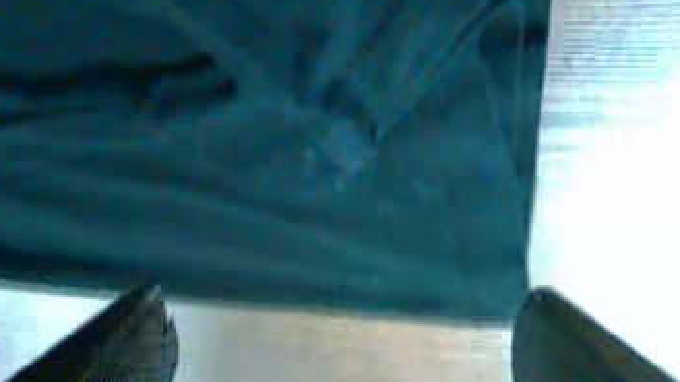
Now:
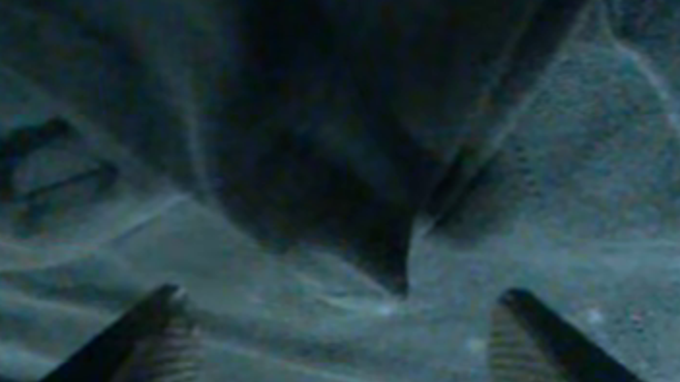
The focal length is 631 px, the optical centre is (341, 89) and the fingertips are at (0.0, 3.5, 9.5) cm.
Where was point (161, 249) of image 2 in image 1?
[216, 143]
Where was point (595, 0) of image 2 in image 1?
[472, 44]
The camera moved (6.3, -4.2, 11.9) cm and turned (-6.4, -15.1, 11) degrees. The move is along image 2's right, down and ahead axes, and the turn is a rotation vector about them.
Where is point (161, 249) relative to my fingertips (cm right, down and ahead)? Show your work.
In image 1: (216, 143)
Lens distortion: small
Corrected for the turn = (216, 143) rotated by (6.4, 15.1, -11) degrees = (389, 79)
Parallax in x = 389 − 161 = 228 px
Pixels from centre = 389 − 341 = 48 px
Depth = (focal length × move right − pixels from centre × move ahead) ÷ parallax = (631 × 6.3 − 48 × 11.9) ÷ 228 = (3975.3 − 571.2) ÷ 228 = 3404.1 ÷ 228 = 14.9 cm
Right of the camera = (x − centre x) × depth ÷ focal length = (161 − 341) × 14.9 ÷ 631 = -4.3 cm
Down from the camera = (y − centre y) × depth ÷ focal length = (249 − 89) × 14.9 ÷ 631 = 3.8 cm
Offset = (right, down, depth) − fingertips = (-4.3, 3.8, 14.9) − (0.0, 3.5, 9.5) = (-4.3, 0.3, 5.4) cm
Between the fingers? no
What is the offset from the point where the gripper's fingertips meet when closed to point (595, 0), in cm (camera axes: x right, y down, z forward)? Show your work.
In image 1: (472, 44)
Lens distortion: small
Corrected for the turn = (472, 44) rotated by (6.4, 15.1, -11) degrees = (643, -80)
Parallax in y = -80 − 0 = -80 px
Pixels from centre = -80 − 89 = -169 px
Depth = (focal length × move down − pixels from centre × move ahead) ÷ parallax = (631 × (-4.2) − (-169) × 11.9) ÷ (-80) = (-2650.2 − (-2011.1)) ÷ (-80) = -639.1 ÷ (-80) = 8.0 cm
Right of the camera = (x − centre x) × depth ÷ focal length = (595 − 341) × 8.0 ÷ 631 = 3.2 cm
Down from the camera = (y − centre y) × depth ÷ focal length = (0 − 89) × 8.0 ÷ 631 = -1.1 cm
Offset = (right, down, depth) − fingertips = (3.2, -1.1, 8.0) − (0.0, 3.5, 9.5) = (3.2, -4.6, -1.5) cm
Between the fingers? no
